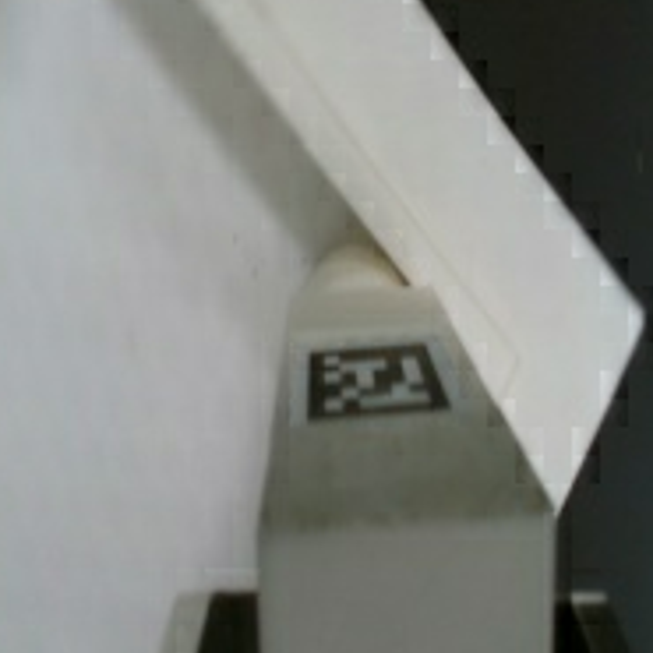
> distance from camera to the panel located at <474, 181>? I need it in cm. A rough figure will do.
From the look of it, the panel located at <474, 181> is 12 centimeters from the camera.
> Along the viewing direction, how far away is the surface at <467, 615>? I need it in cm. A rough figure will do.
From where the picture was taken, the surface at <467, 615> is about 6 centimeters away.
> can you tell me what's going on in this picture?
a pale gripper with a black and white square tag is up against a flat white piece set at an angle, with a white surface on the left and a dark area on the right.
> Estimate the distance between the camera and the surface at <580, 121>. I need it in cm. A rough figure will do.
From the look of it, the surface at <580, 121> is 14 centimeters from the camera.
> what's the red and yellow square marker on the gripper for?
the square marker is actually black and white, and it looks like a printed code tag, probably used for tracking.
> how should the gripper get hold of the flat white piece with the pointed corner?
pinch it gently by its edge
